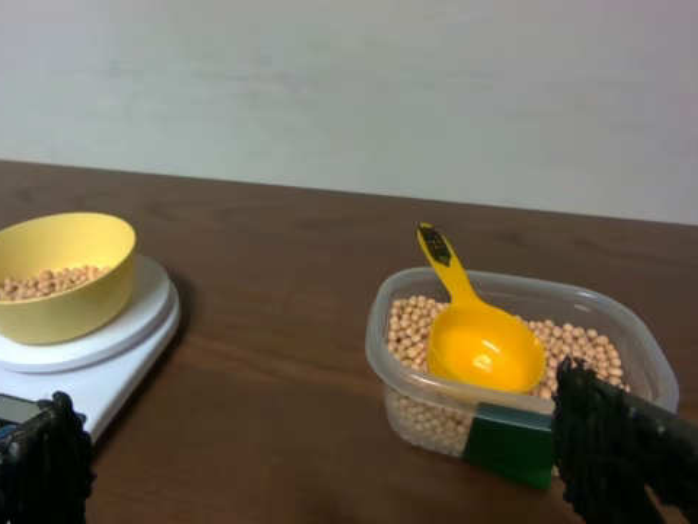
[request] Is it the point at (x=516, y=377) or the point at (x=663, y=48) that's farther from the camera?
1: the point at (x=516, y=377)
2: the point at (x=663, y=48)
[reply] 2
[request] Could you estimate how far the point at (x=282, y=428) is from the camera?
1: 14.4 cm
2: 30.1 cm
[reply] 2
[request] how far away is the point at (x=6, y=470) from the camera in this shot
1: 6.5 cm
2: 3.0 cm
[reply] 1
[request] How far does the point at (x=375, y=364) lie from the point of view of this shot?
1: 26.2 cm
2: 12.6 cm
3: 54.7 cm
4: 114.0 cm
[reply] 1
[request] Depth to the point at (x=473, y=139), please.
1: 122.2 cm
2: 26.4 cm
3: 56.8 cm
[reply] 3
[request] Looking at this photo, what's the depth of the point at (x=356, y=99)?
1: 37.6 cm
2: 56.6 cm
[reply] 2
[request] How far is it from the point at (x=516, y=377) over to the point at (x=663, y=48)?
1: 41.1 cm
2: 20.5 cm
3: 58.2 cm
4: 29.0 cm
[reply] 1
